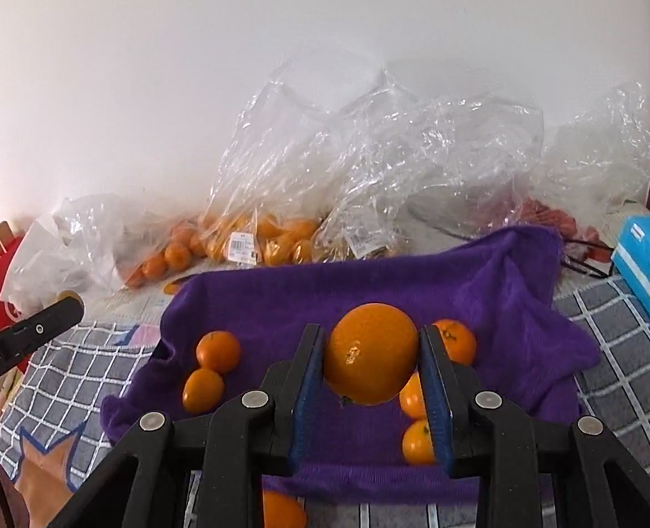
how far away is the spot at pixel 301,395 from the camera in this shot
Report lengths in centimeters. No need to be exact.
The camera is 8 centimeters from the spot at pixel 301,395.
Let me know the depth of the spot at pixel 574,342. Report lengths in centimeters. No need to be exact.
I'd say 19 centimeters.
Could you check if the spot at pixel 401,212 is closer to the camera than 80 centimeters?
yes
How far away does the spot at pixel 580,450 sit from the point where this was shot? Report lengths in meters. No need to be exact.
About 0.05 meters from the camera.
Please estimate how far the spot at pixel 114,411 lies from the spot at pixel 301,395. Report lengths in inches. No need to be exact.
10 inches
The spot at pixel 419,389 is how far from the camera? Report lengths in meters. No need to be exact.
That's 0.21 meters.
